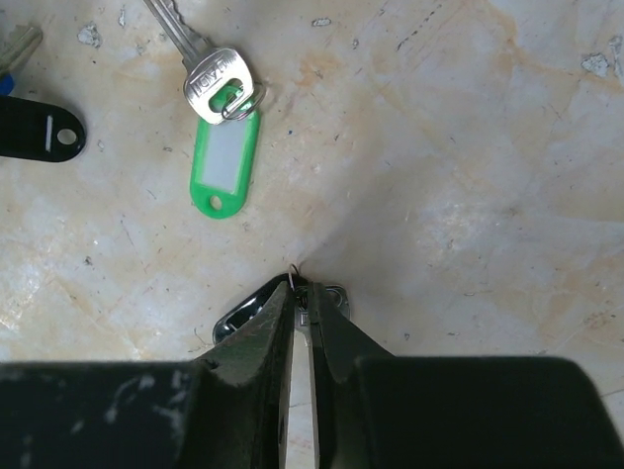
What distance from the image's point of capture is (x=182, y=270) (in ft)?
0.53

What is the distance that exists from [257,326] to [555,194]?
4.21 inches

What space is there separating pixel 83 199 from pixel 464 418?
17.0cm

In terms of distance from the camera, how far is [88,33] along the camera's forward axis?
0.14m

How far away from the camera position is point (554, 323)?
0.465 feet

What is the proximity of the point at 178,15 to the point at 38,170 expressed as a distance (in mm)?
88

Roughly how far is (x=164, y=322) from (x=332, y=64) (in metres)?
0.13

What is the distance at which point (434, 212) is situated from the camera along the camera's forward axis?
0.451ft

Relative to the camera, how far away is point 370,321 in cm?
15.4

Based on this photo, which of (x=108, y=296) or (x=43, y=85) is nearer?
(x=43, y=85)

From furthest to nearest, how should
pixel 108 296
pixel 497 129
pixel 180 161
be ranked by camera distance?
pixel 108 296
pixel 180 161
pixel 497 129

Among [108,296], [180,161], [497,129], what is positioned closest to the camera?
[497,129]

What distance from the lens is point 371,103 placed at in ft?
0.43

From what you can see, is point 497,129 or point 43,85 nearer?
point 497,129

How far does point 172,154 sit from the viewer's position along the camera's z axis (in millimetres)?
148

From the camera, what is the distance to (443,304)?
147 mm

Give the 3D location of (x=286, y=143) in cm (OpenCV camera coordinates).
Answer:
(-0.9, -3.2, 13.9)

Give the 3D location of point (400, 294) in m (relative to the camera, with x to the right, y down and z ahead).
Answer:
(0.034, 0.023, 0.148)

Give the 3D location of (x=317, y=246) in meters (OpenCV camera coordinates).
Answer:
(0.002, 0.005, 0.149)

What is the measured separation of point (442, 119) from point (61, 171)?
0.491ft

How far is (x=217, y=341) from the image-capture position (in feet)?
0.55

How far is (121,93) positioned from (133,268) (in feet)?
0.23

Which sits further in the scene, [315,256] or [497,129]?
[315,256]
